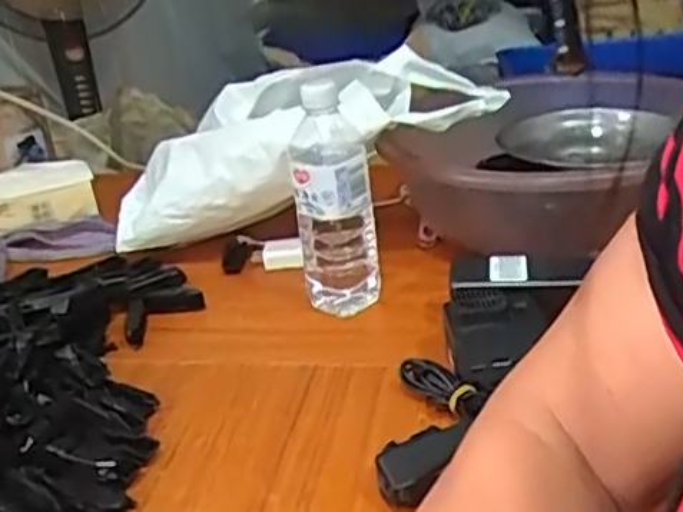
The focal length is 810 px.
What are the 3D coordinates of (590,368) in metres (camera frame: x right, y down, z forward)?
(0.097, 0.044, 0.317)

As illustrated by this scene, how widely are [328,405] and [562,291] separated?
0.666 ft

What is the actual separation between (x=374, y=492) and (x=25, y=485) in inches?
9.03

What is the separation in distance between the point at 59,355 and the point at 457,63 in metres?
1.51

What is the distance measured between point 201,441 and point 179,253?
12.84 inches

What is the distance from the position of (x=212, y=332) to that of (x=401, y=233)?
1.105 ft

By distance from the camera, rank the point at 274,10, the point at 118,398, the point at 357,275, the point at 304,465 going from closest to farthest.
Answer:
1. the point at 304,465
2. the point at 118,398
3. the point at 357,275
4. the point at 274,10

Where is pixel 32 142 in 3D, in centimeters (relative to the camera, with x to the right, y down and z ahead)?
(-41.8, -15.4, 109.1)

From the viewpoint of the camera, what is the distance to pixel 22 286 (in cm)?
78.3

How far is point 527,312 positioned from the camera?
0.61m

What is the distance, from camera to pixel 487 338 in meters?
0.60

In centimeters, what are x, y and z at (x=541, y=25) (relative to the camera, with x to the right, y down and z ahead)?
(56.8, -65.5, 230.5)

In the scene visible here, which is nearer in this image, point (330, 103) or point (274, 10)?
point (330, 103)

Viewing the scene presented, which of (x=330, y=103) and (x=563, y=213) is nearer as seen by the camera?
(x=330, y=103)

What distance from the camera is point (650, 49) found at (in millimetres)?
1407

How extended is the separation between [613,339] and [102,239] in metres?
0.75

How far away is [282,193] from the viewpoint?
0.81 metres

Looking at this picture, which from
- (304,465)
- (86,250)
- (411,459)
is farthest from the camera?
(86,250)

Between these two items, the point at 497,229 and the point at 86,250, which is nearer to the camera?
the point at 497,229

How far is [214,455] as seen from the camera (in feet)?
1.91

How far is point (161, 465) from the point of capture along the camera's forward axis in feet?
1.89

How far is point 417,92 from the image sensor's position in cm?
73.9

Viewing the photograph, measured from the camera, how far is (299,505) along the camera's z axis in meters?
0.53
